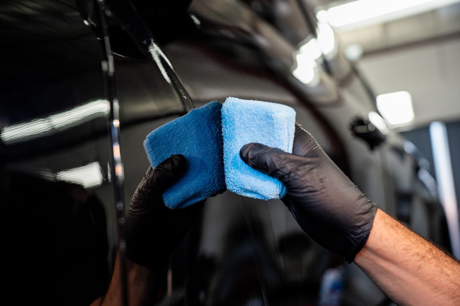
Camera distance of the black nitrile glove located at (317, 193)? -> 42.9 cm
